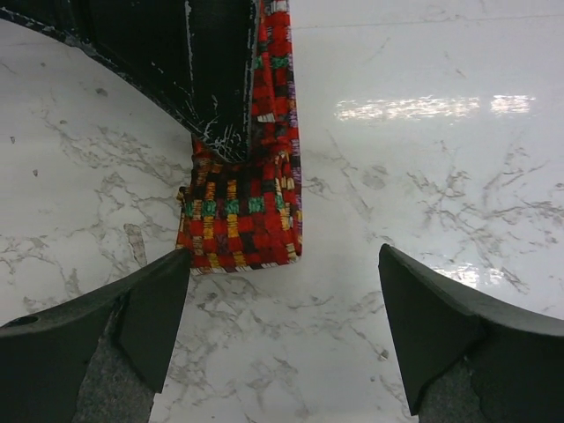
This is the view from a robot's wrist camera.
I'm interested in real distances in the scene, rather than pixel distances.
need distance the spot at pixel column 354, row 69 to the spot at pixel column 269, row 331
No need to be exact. 15 cm.
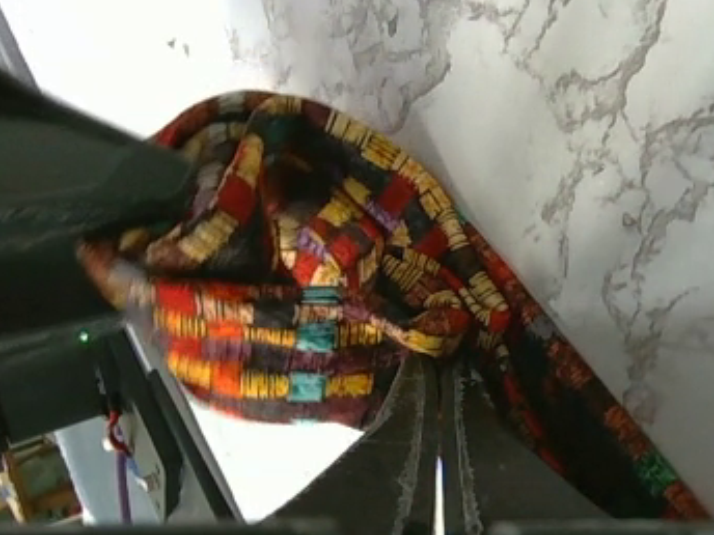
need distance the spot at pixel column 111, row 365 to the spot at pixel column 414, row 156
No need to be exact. 35 cm.
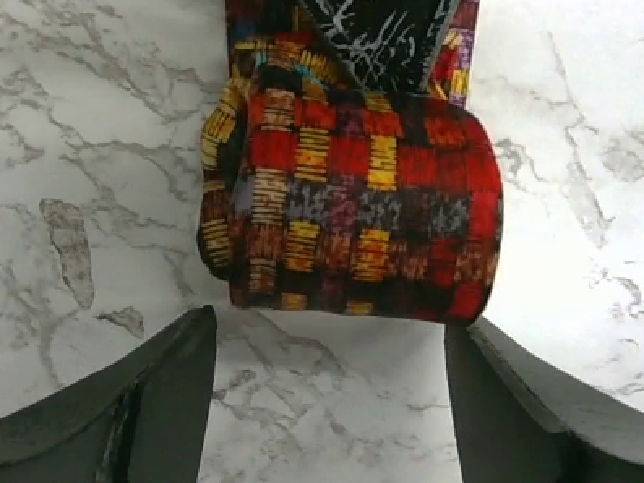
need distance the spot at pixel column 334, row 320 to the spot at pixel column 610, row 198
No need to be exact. 7 cm.
